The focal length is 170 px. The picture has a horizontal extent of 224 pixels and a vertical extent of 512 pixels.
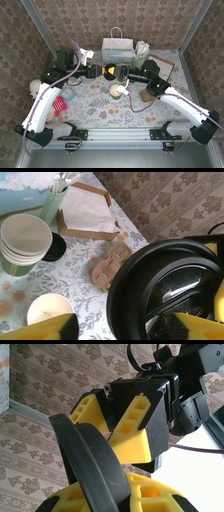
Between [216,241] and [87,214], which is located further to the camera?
[87,214]

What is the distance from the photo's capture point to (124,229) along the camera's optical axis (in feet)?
2.462

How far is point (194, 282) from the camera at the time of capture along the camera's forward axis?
10.8 centimetres

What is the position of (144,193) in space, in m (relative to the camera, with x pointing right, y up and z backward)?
(0.151, 0.286, -0.782)

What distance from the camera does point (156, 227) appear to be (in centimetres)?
81.9

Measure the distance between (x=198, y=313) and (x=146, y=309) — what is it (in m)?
0.043

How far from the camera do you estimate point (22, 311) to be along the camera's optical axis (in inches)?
16.06

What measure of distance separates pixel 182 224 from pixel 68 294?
1.809ft

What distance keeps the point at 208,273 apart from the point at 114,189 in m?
0.845

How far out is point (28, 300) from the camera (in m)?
0.425

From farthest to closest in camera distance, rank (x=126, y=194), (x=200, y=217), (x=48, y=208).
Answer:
(x=126, y=194) → (x=200, y=217) → (x=48, y=208)

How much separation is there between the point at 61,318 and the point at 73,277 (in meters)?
0.441

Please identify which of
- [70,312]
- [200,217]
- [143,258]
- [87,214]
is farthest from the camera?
[200,217]

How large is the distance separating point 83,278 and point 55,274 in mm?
84

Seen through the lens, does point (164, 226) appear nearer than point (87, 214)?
No

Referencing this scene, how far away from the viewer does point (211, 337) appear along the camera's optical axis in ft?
0.225

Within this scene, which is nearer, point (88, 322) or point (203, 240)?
point (203, 240)

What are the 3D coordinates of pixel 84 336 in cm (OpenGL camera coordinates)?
(-7.1, -21.0, -45.4)

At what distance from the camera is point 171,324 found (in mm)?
92

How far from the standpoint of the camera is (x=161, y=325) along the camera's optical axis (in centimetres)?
11.5

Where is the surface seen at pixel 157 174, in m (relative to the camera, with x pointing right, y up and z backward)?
(0.192, 0.341, -0.713)

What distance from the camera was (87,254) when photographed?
1.912 ft

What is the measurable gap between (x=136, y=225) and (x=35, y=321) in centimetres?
64.6
